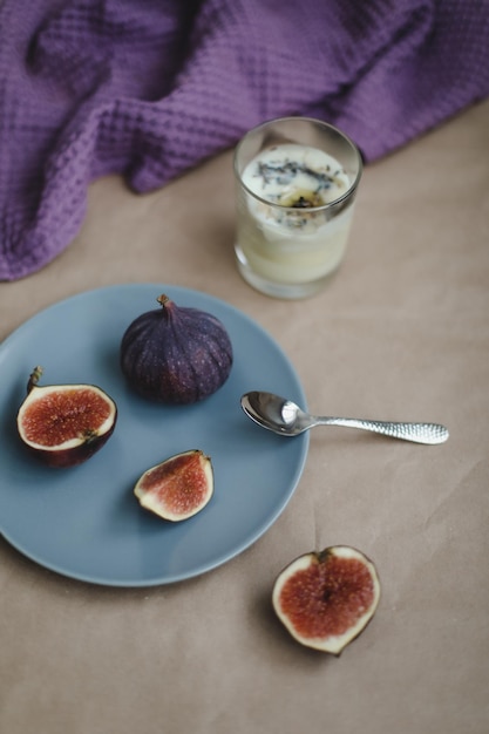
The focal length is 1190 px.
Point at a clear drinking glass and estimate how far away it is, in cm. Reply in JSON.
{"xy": [293, 204], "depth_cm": 69.9}
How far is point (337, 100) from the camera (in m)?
0.809
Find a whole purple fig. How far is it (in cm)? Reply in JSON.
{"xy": [176, 354], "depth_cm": 64.4}
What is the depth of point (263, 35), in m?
0.777
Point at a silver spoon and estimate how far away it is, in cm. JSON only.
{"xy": [303, 421], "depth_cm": 65.1}
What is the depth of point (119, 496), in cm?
63.3
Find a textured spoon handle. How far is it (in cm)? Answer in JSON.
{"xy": [394, 429], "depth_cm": 66.7}
